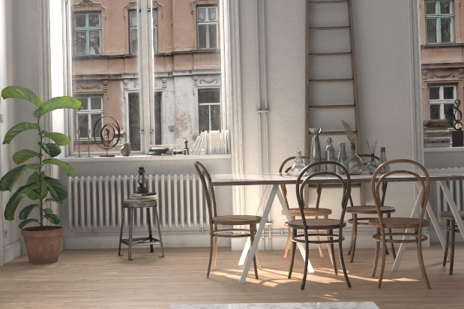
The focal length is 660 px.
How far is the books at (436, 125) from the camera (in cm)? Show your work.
Edges: (423, 124), (447, 125)
Real size ≈ 24.5 cm
Size in the image = sqrt((447 - 423)^2 + (125 - 124)^2) = 24 px
Depth = focal length * real size / size in the image = 660 * 24.5 / 24 = 673.8 cm
